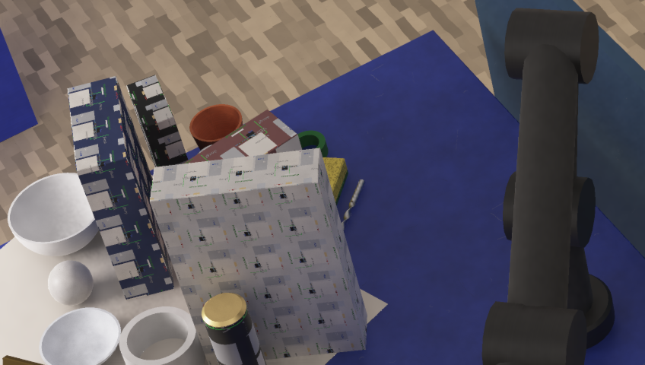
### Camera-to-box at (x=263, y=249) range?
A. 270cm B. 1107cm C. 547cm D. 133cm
A

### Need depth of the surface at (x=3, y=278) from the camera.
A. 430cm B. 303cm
B

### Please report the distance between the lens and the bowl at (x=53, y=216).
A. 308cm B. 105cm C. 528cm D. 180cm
A

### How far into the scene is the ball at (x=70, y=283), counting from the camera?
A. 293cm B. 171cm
A

